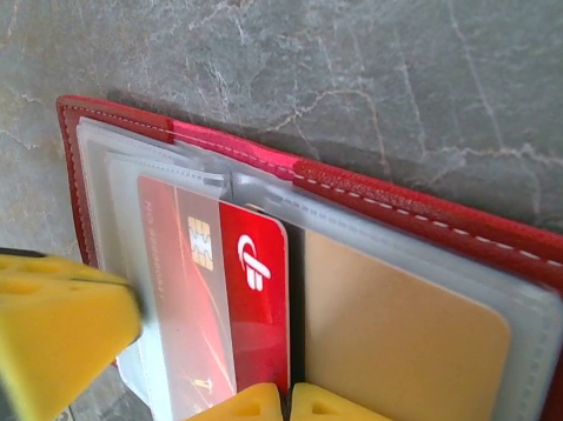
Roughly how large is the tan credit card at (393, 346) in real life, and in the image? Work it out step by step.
Physical span ≈ 3.4 cm
Opposite edges: (306, 308), (497, 391)
Span in pixels = √((497 − 306)² + (391 − 308)²) = 208 px
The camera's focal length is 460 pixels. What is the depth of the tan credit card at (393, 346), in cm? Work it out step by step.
Depth = focal length × physical span ÷ span in pixels = 460 × 3.4 ÷ 208 = 7.5 cm
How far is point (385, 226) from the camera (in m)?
0.071
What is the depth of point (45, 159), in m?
0.198
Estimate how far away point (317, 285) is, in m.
0.081
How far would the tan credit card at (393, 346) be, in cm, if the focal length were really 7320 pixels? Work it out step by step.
Depth = focal length × physical span ÷ span in pixels = 7320 × 3.4 ÷ 208 = 119.7 cm
